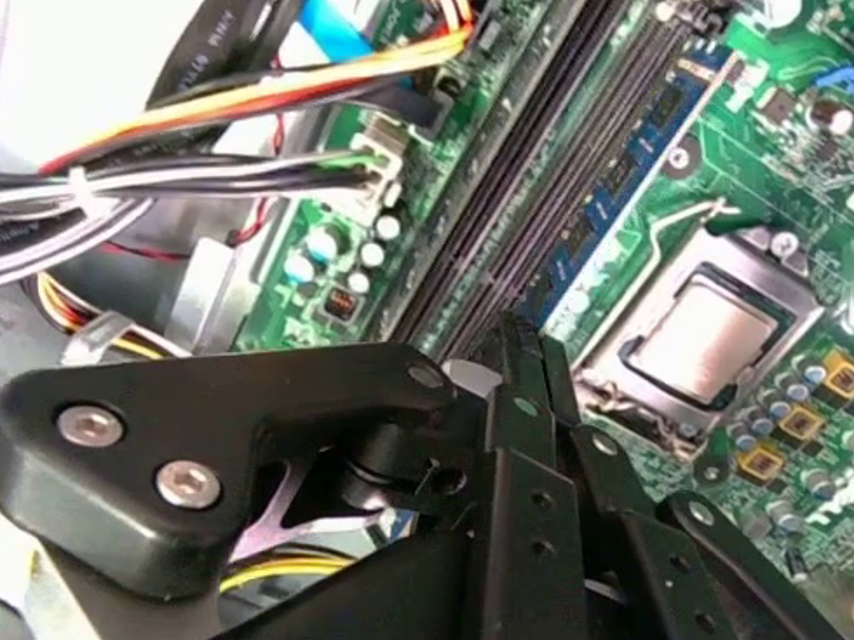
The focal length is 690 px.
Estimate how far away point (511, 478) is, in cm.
9.7
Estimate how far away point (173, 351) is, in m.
0.199
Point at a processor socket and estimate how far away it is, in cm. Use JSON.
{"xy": [708, 320], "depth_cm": 19.6}
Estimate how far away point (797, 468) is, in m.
0.230
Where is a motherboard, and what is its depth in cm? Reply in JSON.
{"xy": [759, 218], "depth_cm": 18.5}
